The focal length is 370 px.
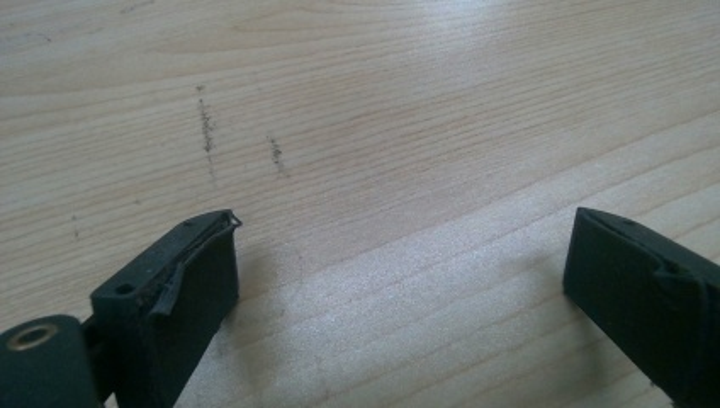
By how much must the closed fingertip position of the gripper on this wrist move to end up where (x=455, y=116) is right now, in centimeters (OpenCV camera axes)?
(2.3, -3.7, 1.2)

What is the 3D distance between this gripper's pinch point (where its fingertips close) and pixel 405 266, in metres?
0.014

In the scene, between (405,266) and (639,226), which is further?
(405,266)

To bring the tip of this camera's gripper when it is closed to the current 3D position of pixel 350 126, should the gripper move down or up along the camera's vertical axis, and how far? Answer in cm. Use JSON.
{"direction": "up", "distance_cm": 3.4}

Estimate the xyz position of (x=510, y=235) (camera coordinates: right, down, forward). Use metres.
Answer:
(0.044, 0.009, 0.107)

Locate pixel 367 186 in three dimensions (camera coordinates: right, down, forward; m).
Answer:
(0.002, -0.006, 0.116)

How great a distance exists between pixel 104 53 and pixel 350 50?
97 millimetres

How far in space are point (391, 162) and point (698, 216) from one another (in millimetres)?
93

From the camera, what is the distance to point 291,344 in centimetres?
9.7

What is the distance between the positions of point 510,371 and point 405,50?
11.3 cm

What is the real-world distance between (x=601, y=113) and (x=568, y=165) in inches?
1.04

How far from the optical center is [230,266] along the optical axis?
83mm

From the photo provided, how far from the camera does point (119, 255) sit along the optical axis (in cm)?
10.9

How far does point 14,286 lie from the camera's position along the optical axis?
10.6cm

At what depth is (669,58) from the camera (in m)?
0.134

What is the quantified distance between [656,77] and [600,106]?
0.026 meters

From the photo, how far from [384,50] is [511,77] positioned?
0.048 m

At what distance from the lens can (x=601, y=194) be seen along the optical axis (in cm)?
11.2

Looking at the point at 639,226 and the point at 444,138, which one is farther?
the point at 444,138

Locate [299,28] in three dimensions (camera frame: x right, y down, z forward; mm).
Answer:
(-24, -70, 146)

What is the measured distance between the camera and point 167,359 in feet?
0.200

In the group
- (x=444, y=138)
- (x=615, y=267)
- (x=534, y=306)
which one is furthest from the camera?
(x=444, y=138)

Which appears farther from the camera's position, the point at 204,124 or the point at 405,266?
the point at 204,124

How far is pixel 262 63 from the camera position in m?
0.138

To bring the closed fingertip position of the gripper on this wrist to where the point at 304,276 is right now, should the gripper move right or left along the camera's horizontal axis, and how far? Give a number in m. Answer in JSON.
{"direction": "left", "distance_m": 0.025}

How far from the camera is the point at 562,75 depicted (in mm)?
132

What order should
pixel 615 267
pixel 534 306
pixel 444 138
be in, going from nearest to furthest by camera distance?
pixel 615 267 → pixel 534 306 → pixel 444 138
